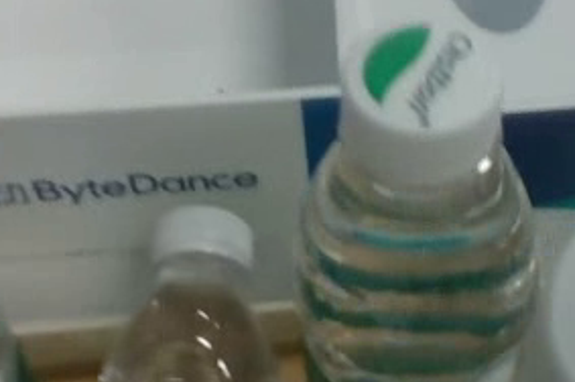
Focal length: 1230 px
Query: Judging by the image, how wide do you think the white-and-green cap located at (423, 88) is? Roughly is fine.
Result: 3 centimetres
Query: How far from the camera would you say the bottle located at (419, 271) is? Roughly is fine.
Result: 28 centimetres
